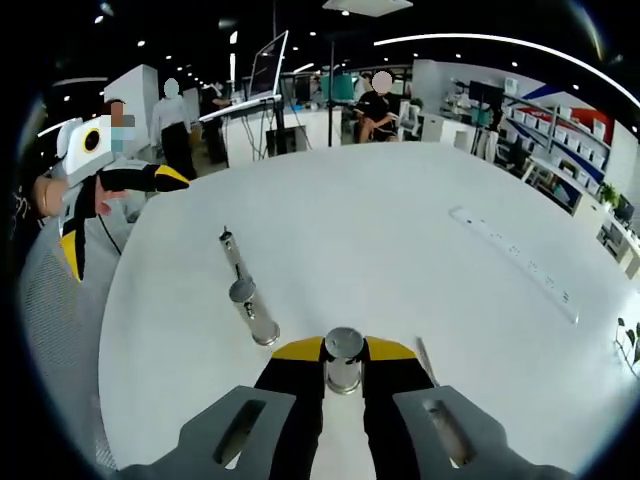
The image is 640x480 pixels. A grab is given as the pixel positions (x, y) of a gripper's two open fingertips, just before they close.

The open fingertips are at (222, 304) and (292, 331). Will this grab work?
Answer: Yes

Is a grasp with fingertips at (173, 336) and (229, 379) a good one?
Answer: No

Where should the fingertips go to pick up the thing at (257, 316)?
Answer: [[231, 326], [278, 302]]

